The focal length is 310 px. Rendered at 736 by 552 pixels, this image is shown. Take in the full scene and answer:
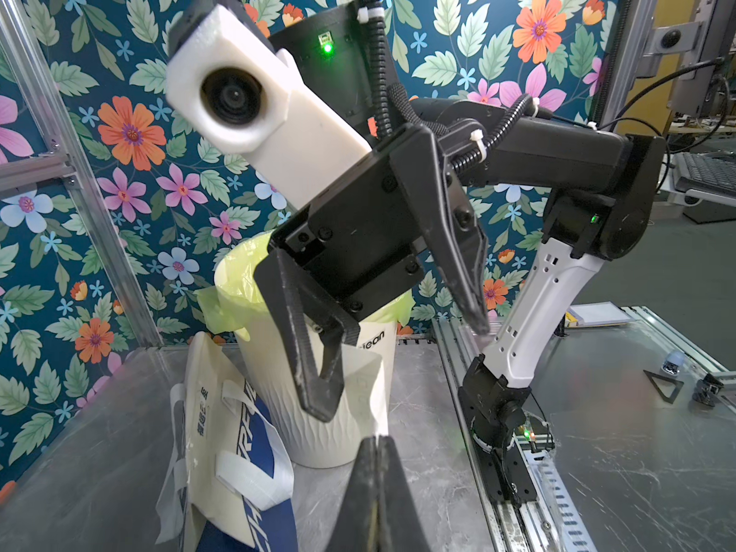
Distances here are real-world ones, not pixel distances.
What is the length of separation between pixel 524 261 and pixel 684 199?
0.292 meters

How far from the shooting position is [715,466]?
1.545 ft

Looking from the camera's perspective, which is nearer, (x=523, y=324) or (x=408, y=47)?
(x=523, y=324)

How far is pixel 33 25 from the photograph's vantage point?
0.534 metres

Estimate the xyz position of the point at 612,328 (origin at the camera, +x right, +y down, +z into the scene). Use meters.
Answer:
(0.642, 0.129, 0.778)

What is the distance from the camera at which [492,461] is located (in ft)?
1.616

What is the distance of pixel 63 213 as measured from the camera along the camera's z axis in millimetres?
604

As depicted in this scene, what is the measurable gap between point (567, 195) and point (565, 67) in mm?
348

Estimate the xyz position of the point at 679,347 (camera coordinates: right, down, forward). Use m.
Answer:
(0.750, 0.160, 0.704)

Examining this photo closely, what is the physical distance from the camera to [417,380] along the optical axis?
66.0cm

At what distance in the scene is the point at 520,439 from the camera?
0.532 metres

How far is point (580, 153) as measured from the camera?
28.9 centimetres

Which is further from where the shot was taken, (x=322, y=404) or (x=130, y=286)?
(x=130, y=286)

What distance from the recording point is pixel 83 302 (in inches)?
25.07

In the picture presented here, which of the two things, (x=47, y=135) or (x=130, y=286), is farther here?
(x=130, y=286)

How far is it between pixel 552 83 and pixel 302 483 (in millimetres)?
783

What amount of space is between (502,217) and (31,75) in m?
0.890
